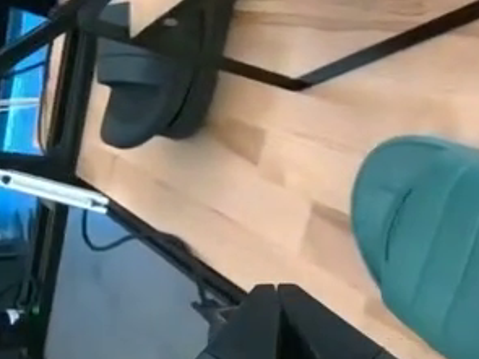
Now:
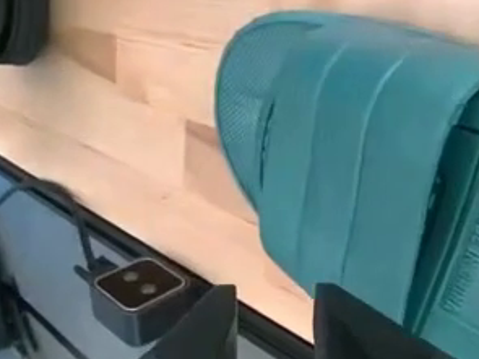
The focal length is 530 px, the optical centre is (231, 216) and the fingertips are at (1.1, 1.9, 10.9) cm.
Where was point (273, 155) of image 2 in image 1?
[400, 235]
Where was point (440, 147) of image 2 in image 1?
out of view
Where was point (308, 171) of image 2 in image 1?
[432, 242]
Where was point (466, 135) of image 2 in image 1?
out of view
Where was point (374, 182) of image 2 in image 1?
out of view
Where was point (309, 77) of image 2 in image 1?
[441, 180]
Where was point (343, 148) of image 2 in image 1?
[462, 228]
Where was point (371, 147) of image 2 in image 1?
out of view
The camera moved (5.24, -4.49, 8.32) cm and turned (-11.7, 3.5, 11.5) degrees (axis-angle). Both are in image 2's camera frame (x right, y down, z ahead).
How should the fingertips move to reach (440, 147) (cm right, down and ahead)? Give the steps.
Same point in image 1: out of view, so can't triangulate
Depth ≈ 13.3 cm
Right of the camera = (x − centre x) × depth ÷ focal length = (440 − 231) × 13.3 ÷ 530 = 5.2 cm
Down from the camera = (y − centre y) × depth ÷ focal length = (147 − 216) × 13.3 ÷ 530 = -1.7 cm
From the fingertips = (right, down, depth) − fingertips = (5.2, -1.7, 13.3) − (1.1, 1.9, 10.9) = (4.1, -3.6, 2.4) cm
Between the fingers? no
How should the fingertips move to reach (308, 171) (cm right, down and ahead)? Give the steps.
Same point in image 1: (432, 242)
Lens distortion: small
Corrected for the turn = (432, 242) rotated by (11.7, -3.5, -11.5) degrees = (389, 97)
Disparity in x = 389 − 308 = 81 px
Pixels from centre = 389 − 231 = 158 px
Depth = (focal length × move right − pixels from centre × move ahead) ÷ disparity = (530 × 5.24 − 158 × 8.32) ÷ 81 = (2777.2 − 1314.56) ÷ 81 = 1462.64 ÷ 81 = 18.1 cm
Right of the camera = (x − centre x) × depth ÷ focal length = (308 − 231) × 18.1 ÷ 530 = 2.6 cm
Down from the camera = (y − centre y) × depth ÷ focal length = (171 − 216) × 18.1 ÷ 530 = -1.5 cm
From the fingertips = (right, down, depth) − fingertips = (2.6, -1.5, 18.1) − (1.1, 1.9, 10.9) = (1.5, -3.4, 7.2) cm
Between the fingers? no
